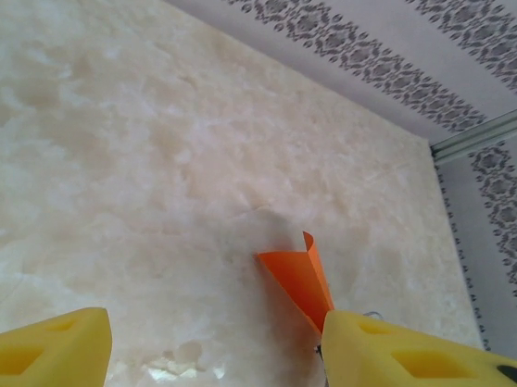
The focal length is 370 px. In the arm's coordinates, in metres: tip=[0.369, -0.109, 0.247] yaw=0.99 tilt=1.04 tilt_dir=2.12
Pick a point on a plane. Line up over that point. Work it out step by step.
Plane: pixel (299, 279)
Where the gripper would land: (28, 348)
Offset right in the picture ≈ 0.229 m
Offset up in the picture ≈ 0.070 m
Picture right, in the arm's axes = (cos(yaw), sin(yaw)) = (cos(0.99), sin(0.99)) = (0.549, 0.836)
Picture up, in the arm's axes = (-sin(yaw), cos(yaw)) = (-0.836, 0.549)
Move = offset right × picture right + offset up × picture up = 0.229 × (0.549, 0.836) + 0.070 × (-0.836, 0.549) = (0.067, 0.230) m
Goal = tip + move = (0.369, -0.109) + (0.067, 0.230) = (0.436, 0.121) m
Distance to move = √(0.067² + 0.230²) = 0.240 m
Lined up before moving (within 0.02 m)? 0.240 ≥ 0.02, so no
